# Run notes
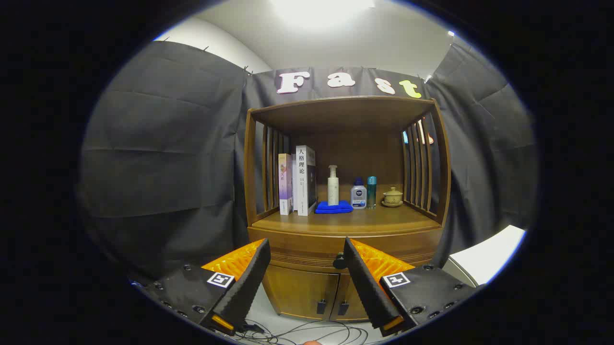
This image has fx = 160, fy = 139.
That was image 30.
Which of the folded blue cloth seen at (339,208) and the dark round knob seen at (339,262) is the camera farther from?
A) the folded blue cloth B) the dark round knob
A

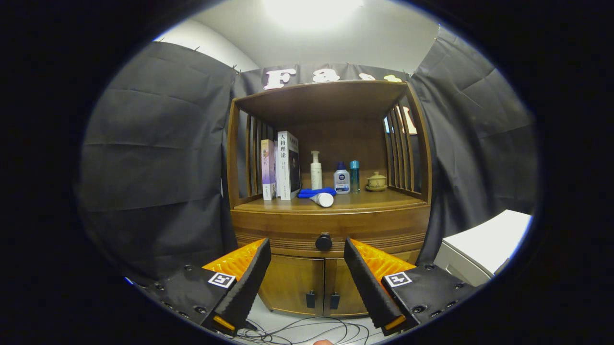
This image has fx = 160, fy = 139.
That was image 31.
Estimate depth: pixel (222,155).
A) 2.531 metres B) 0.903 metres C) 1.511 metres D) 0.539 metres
B

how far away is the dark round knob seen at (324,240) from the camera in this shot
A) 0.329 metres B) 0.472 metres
A

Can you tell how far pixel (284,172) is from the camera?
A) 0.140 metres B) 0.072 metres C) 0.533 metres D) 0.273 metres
C

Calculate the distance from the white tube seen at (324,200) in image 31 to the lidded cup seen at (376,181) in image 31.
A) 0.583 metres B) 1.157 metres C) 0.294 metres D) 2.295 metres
C

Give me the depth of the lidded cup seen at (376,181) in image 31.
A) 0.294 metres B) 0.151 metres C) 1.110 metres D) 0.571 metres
D

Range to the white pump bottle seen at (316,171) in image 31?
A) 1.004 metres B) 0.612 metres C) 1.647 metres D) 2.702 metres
B

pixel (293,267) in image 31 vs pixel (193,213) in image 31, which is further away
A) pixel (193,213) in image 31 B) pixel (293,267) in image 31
A

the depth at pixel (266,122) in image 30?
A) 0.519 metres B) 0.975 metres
A

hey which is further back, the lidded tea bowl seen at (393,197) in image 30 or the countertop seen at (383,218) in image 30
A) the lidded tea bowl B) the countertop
A

